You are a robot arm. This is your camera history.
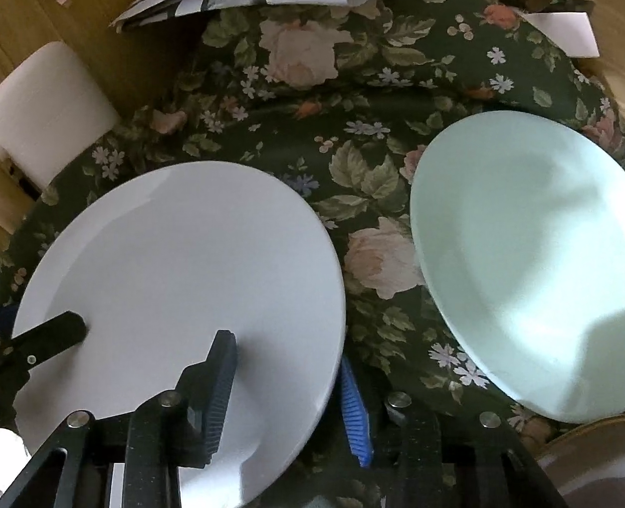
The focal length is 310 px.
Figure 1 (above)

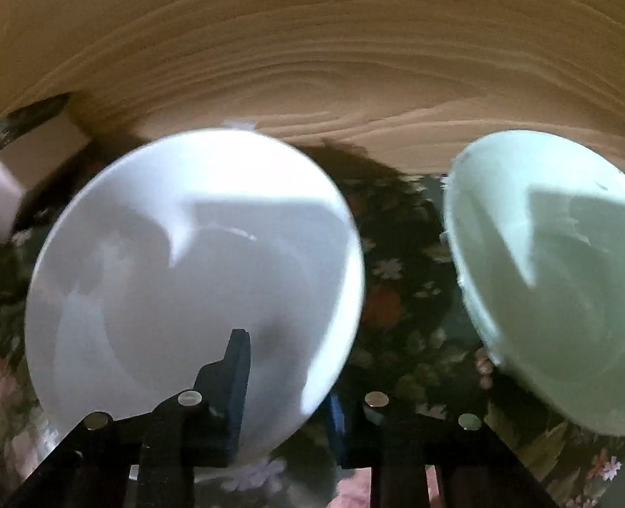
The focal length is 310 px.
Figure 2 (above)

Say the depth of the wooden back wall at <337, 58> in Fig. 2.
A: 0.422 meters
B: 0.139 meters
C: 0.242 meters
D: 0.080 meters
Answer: B
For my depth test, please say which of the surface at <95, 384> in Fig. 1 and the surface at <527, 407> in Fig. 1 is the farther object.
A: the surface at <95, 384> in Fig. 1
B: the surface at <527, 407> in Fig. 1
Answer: A
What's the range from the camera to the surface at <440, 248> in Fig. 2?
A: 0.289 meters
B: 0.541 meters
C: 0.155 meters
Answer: C
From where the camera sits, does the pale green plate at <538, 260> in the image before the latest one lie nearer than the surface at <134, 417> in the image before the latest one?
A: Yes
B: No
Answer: B
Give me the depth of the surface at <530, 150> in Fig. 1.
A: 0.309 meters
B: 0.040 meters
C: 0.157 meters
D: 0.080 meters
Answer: C
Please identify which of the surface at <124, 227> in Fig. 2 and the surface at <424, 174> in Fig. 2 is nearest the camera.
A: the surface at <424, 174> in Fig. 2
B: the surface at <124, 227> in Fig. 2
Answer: B
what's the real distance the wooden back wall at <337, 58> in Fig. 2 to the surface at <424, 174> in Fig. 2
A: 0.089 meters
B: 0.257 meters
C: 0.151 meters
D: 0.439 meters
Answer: A
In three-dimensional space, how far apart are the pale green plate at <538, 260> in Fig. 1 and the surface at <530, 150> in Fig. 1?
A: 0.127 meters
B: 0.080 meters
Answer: B
